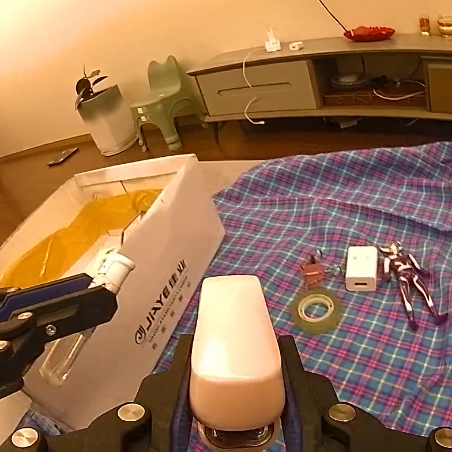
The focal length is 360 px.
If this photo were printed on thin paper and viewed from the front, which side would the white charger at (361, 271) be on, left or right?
Right

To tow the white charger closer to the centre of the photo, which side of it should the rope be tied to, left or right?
Left

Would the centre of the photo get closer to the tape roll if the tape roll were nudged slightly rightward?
No

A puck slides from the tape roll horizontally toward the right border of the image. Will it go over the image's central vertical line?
No

